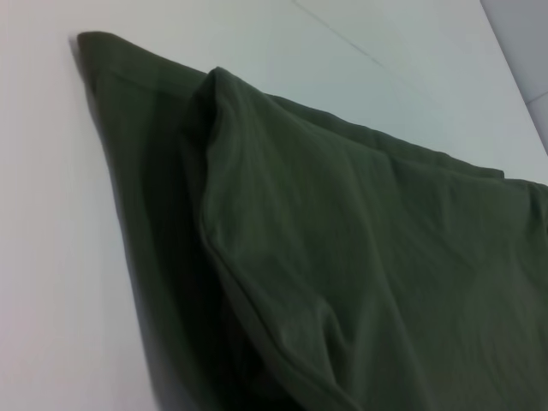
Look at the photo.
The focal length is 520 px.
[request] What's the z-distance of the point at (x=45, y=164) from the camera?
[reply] 0.192m.
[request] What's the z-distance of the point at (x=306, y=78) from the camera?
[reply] 0.376m.
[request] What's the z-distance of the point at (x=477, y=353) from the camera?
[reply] 0.374m.
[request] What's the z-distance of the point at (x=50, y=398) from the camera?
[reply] 0.159m.
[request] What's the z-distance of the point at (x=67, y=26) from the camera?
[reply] 0.230m.
